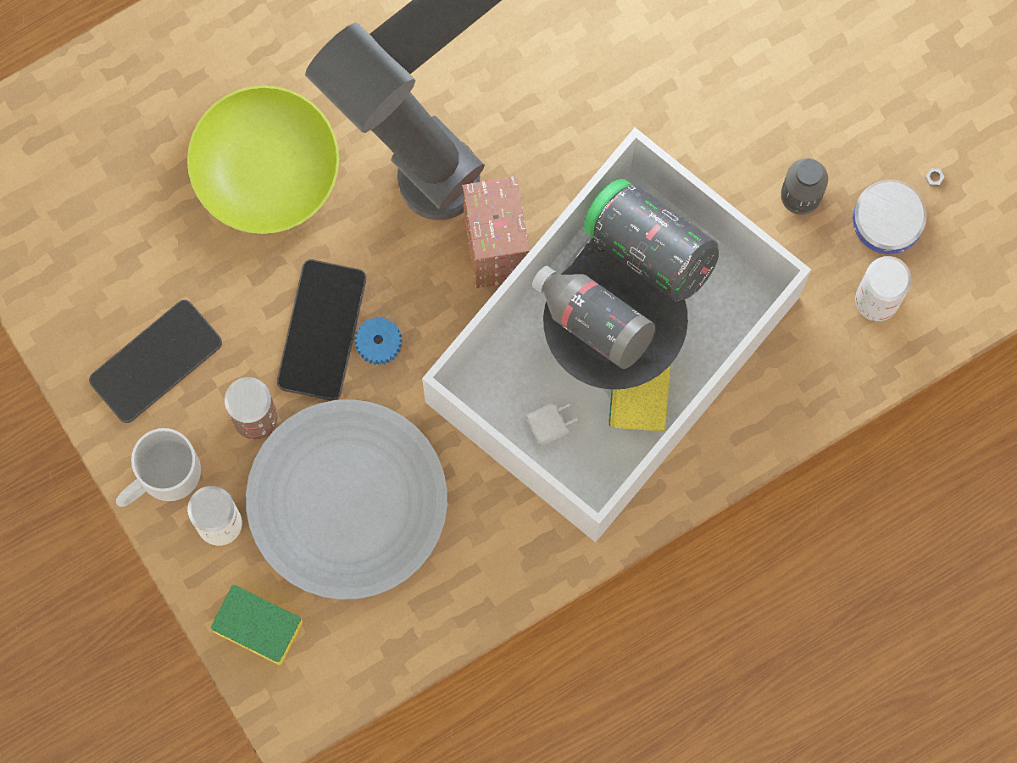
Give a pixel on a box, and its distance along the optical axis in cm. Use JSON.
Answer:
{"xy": [494, 229], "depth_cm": 425.6}

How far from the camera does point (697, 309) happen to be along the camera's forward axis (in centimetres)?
441.0

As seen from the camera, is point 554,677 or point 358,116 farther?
point 554,677

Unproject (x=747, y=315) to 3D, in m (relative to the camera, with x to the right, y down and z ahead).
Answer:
(0.282, -0.078, 4.409)

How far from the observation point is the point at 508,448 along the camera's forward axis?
421.3 cm

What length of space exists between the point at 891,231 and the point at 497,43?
523mm

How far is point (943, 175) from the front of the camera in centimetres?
443.0

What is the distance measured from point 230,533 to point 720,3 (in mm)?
869

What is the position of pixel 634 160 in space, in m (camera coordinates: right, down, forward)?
(0.148, -0.260, 4.383)

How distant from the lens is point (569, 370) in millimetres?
4296

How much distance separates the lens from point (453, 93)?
14.621 ft

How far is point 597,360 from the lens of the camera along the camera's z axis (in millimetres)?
4314

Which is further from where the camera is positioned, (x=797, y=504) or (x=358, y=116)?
(x=797, y=504)

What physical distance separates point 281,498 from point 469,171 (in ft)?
1.452

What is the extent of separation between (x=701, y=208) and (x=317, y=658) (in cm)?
68.9

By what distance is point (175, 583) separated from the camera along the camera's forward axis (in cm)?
435.8

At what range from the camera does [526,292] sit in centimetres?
440.6

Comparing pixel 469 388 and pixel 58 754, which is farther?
pixel 58 754
